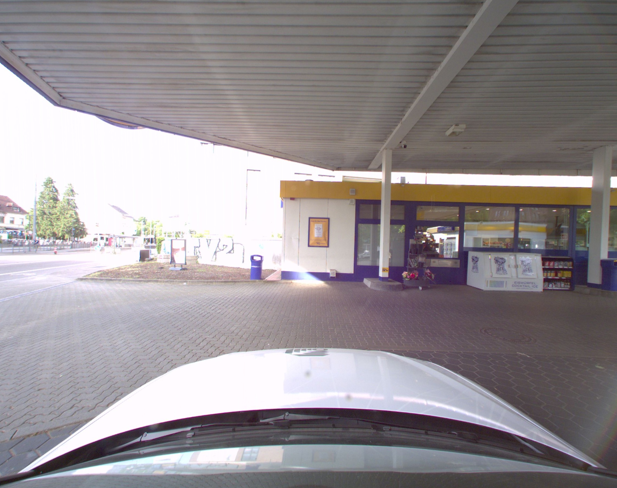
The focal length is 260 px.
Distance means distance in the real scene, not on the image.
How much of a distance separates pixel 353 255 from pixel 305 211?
231 centimetres

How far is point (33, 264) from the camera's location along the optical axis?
1762 cm

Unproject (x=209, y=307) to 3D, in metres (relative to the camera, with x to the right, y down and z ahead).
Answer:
(-2.33, 1.49, 6.05)

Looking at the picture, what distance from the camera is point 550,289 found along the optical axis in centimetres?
877

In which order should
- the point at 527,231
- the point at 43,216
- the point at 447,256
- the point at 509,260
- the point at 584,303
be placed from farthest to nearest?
the point at 43,216, the point at 527,231, the point at 447,256, the point at 509,260, the point at 584,303

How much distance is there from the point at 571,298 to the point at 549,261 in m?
1.65

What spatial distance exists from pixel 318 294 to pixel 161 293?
4.84 m

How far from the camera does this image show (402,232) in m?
9.44

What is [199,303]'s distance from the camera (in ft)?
21.4

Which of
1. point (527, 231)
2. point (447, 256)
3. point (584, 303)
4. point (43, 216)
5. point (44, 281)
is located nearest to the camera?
point (584, 303)

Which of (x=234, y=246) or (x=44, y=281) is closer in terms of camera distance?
(x=44, y=281)

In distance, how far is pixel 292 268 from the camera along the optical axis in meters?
9.37

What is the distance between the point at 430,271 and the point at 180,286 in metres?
8.30

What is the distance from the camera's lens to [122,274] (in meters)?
11.2

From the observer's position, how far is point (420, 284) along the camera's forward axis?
810cm

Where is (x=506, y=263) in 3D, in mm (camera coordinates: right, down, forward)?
(6288, 595, 8392)

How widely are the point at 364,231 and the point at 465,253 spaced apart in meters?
3.61

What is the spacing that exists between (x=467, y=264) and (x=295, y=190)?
6627 mm

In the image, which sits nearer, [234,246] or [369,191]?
[369,191]

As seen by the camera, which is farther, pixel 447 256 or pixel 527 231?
pixel 527 231

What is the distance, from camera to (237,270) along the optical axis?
13.7 meters

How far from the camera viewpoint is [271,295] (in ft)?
23.7

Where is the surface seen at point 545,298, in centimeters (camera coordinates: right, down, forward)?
(653, 148, 729)
